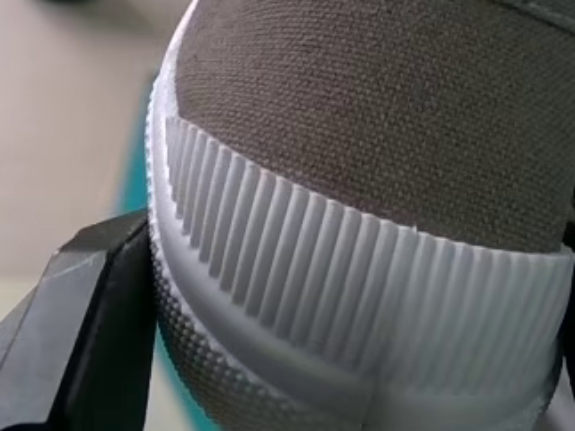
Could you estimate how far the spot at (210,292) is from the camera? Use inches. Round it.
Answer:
3in
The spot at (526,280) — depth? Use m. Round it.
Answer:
0.07m
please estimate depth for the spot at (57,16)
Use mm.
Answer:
387mm
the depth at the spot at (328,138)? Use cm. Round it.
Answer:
7cm
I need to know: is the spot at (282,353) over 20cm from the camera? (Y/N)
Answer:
N
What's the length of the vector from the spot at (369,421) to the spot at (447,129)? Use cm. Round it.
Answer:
3cm
